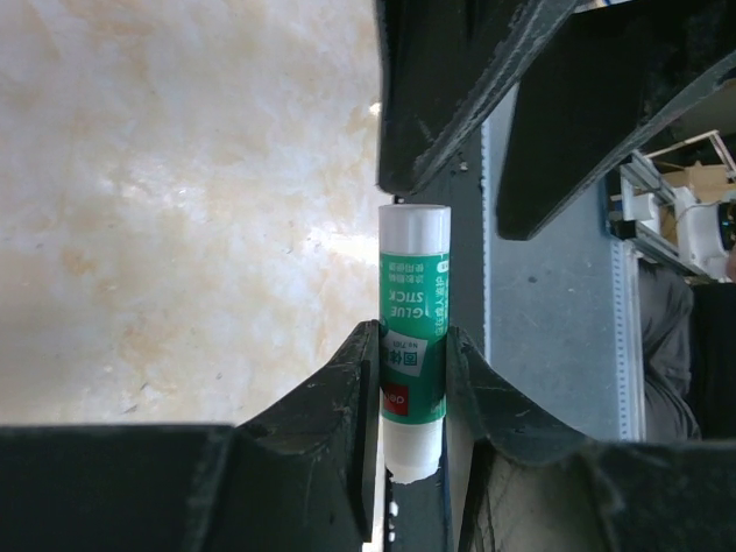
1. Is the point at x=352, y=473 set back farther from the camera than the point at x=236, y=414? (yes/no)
No.
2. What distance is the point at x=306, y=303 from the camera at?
32.6 centimeters.
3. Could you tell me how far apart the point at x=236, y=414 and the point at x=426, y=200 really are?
22.8 centimeters.
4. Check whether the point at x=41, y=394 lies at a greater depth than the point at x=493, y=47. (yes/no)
Yes.
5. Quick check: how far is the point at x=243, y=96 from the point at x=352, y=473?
27.3 centimeters.
